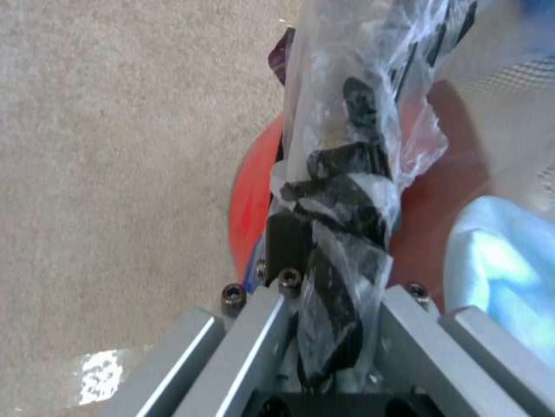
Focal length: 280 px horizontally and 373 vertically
**Could you tell me how far apart point x=261, y=81 and point x=139, y=284 really are? Roughly is fine.**
~314mm

**How far apart, point to point, are point x=147, y=179 and point x=260, y=126? Roughly is fine.**
~191mm

**How much distance separates the camera from point x=213, y=262? Roughly is fine.**
~414mm

**Could you tell me how far apart point x=213, y=262 and point x=97, y=106 really are? Roughly is fine.**
~235mm

**What is the distance between the camera and point x=139, y=284? Roughly is fine.**
~377mm

